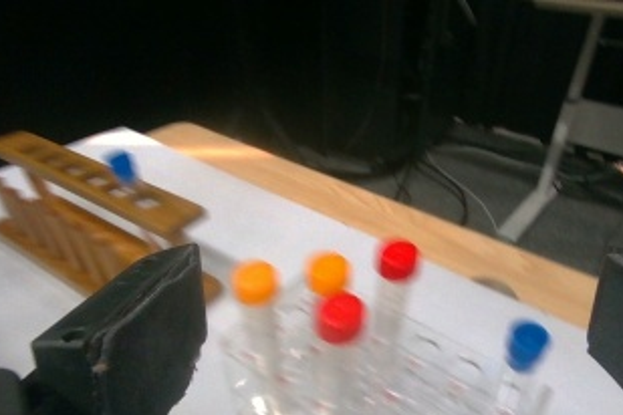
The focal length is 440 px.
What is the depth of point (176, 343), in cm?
7.7
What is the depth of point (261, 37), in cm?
151.1
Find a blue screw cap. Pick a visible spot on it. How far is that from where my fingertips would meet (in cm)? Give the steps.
Where the fingertips would meet: at (386, 266), depth ≈ 11.2 cm
Blue screw cap: at (529, 335), depth ≈ 18.4 cm
Ahead = object depth − fingertip depth = 18.4 − 11.2 = 7.2 cm
Right of the fingertips ≈ 6.6 cm
Down from the fingertips ≈ 3.3 cm
Straight-line distance = √(ahead² + right² + down²) = √(7.2² + 6.6² + 3.3²) = 10.3 cm
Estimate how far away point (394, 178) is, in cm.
180.3
